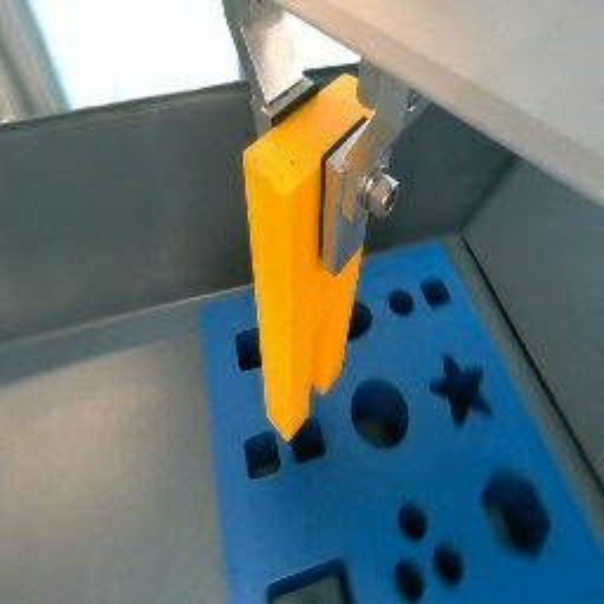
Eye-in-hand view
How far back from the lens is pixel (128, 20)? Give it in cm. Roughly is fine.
Roughly 35cm.
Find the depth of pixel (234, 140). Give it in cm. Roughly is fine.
Roughly 33cm.
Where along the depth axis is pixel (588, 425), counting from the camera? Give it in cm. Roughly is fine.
Roughly 30cm.
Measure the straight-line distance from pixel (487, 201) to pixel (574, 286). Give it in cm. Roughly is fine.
Roughly 11cm.
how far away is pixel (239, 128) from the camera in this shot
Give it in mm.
Roughly 324mm.
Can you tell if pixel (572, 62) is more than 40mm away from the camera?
Yes.
